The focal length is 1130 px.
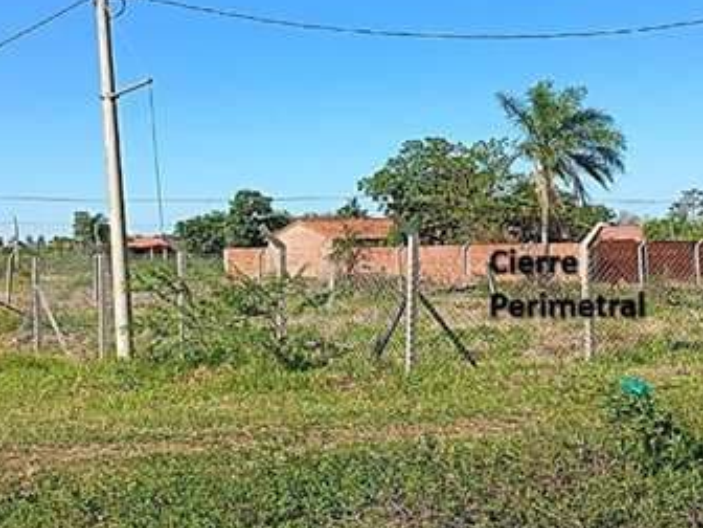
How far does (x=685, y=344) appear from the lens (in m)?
14.8

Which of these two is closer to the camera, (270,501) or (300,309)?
(270,501)

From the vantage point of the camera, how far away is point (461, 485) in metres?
5.72

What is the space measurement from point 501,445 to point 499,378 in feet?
15.8

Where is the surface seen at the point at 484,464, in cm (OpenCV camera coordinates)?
(73, 110, 627)

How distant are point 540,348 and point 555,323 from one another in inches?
113

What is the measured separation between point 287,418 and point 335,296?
4.52 meters

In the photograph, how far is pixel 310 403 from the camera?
10785 millimetres

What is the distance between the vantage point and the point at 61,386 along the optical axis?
40.1ft

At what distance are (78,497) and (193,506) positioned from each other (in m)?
0.76

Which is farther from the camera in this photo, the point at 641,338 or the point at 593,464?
the point at 641,338

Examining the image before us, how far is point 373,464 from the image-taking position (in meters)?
6.51

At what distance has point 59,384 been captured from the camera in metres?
12.3

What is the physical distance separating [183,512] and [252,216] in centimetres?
5453

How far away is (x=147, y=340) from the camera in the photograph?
1421 cm

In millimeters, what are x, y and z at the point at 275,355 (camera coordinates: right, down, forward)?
(-866, 1029, 12759)

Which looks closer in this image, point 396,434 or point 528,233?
point 396,434

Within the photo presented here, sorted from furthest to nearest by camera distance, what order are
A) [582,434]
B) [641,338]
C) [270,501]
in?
[641,338] → [582,434] → [270,501]

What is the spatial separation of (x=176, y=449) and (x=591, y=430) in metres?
3.13

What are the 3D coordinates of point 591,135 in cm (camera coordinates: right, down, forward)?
(869, -467, 4170)

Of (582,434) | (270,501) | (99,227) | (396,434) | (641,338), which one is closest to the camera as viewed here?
(270,501)

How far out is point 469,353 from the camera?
13.6 m

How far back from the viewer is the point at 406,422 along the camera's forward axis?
9.63 meters
